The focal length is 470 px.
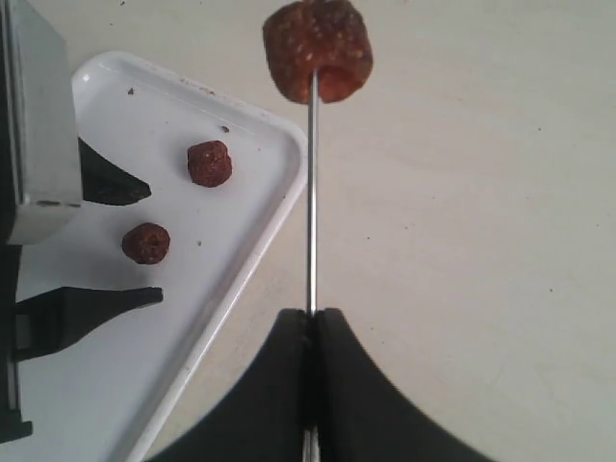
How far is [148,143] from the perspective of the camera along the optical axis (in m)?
0.31

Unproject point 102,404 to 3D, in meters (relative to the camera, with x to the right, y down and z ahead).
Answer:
(-0.108, 0.103, 0.255)

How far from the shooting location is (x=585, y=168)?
0.789 ft

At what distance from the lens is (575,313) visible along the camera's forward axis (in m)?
0.22

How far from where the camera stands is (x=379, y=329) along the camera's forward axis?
0.775 ft

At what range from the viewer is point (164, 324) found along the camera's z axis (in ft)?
0.86

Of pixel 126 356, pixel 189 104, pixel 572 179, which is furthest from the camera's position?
pixel 189 104

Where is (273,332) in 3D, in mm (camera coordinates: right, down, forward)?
(-7, 26, 102)

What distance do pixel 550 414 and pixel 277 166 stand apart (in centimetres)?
18.3

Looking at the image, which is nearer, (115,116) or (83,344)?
(83,344)

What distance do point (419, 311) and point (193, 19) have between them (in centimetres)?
25.3

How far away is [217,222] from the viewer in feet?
0.91

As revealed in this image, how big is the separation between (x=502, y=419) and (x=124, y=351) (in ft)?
0.64

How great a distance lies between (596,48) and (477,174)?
9.8 cm

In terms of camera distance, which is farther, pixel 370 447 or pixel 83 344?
pixel 83 344

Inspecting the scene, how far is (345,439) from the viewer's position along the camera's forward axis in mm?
65

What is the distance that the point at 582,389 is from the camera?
0.21m

